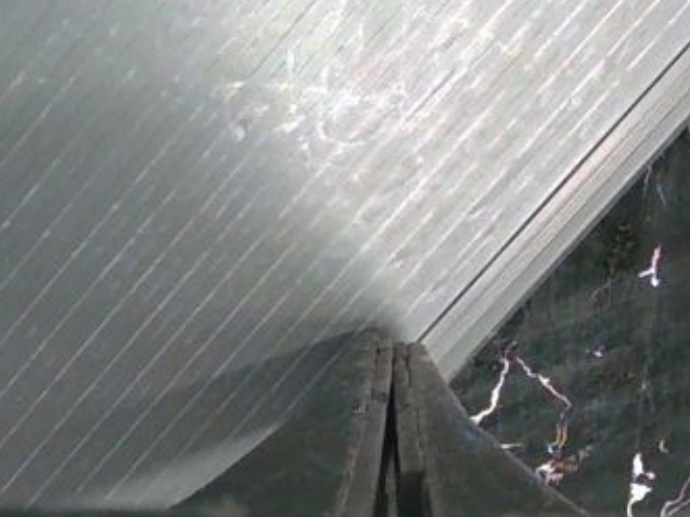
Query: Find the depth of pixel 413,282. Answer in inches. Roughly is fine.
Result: approx. 6 in
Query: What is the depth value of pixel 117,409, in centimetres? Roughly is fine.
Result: approx. 14 cm
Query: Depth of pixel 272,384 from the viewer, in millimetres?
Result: approx. 143 mm
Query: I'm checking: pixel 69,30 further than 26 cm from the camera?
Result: no
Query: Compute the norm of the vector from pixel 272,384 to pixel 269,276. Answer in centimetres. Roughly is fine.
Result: approx. 2 cm
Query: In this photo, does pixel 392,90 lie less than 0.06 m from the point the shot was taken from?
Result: no
